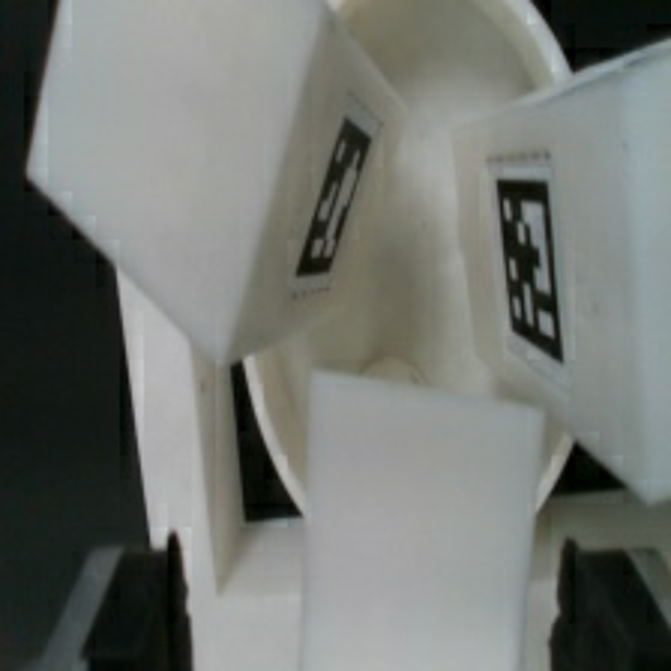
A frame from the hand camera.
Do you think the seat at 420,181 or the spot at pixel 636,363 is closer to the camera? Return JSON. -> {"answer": "spot at pixel 636,363"}
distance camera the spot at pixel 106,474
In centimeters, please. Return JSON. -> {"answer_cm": 18}
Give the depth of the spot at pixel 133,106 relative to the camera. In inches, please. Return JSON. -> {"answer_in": 3}
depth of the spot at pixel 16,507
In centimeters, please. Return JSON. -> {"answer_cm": 19}
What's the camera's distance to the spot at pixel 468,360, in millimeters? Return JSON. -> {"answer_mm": 154}
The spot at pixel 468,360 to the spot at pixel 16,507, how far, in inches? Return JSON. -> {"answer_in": 7}
